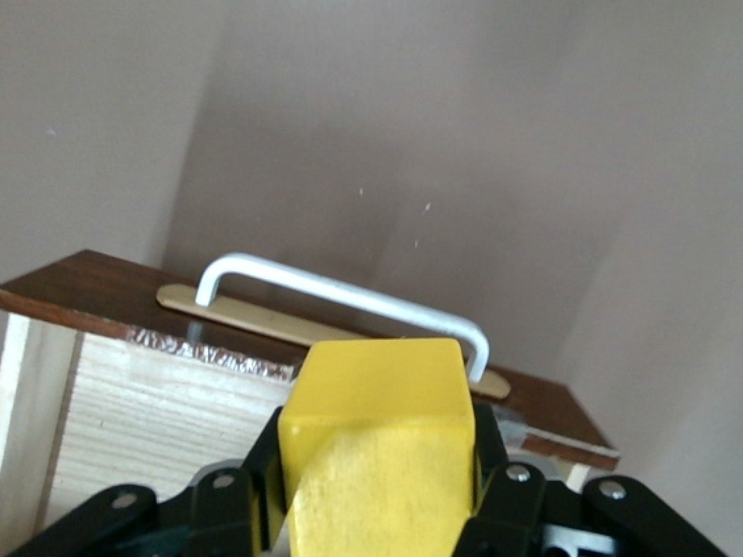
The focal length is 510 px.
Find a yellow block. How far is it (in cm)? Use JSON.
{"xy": [377, 422], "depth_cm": 13.0}
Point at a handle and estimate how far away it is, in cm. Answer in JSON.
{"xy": [295, 279], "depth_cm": 27.4}
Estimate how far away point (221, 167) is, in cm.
39.8
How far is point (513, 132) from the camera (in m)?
0.407
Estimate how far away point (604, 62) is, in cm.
39.6
